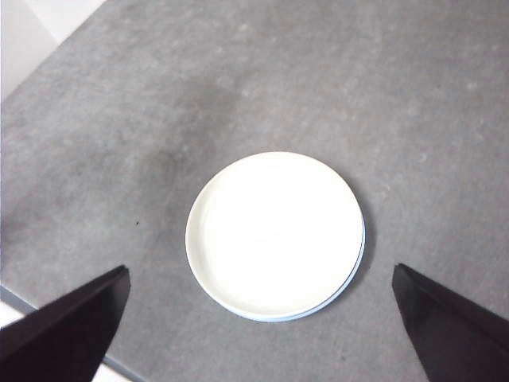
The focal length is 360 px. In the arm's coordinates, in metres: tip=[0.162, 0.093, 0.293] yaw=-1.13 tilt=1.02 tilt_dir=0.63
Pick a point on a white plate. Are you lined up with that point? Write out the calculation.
White plate: at (274, 235)
Spot straight below the gripper: below the image
Offset right in the image ≈ -0.058 m
Offset up in the image ≈ 0.161 m
Image right, in the arm's axes = (cos(yaw), sin(yaw)) = (cos(-1.13), sin(-1.13)) = (0.427, -0.904)
Image up, in the arm's axes = (-sin(yaw), cos(yaw)) = (0.904, 0.427)
Move = offset right × image right + offset up × image up = -0.058 × (0.427, -0.904) + 0.161 × (0.904, 0.427) = (0.121, 0.121) m
New position = tip + move = (0.162, 0.093) + (0.121, 0.121) = (0.283, 0.214) m
Distance to move = √(0.121² + 0.121²) = 0.171 m
Lined up (within 0.02 m)? 0.171 ≥ 0.02, so no
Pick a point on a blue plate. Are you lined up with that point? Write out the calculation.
Blue plate: at (359, 254)
Spot straight below the gripper: below the image
Offset right in the image ≈ 0.036 m
Offset up in the image ≈ 0.122 m
Image right, in the arm's axes = (cos(yaw), sin(yaw)) = (cos(-1.13), sin(-1.13)) = (0.427, -0.904)
Image up, in the arm's axes = (-sin(yaw), cos(yaw)) = (0.904, 0.427)
Move = offset right × image right + offset up × image up = 0.036 × (0.427, -0.904) + 0.122 × (0.904, 0.427) = (0.126, 0.020) m
New position = tip + move = (0.162, 0.093) + (0.126, 0.020) = (0.288, 0.113) m
Distance to move = √(0.126² + 0.020²) = 0.128 m
Lined up (within 0.02 m)? 0.128 ≥ 0.02, so no
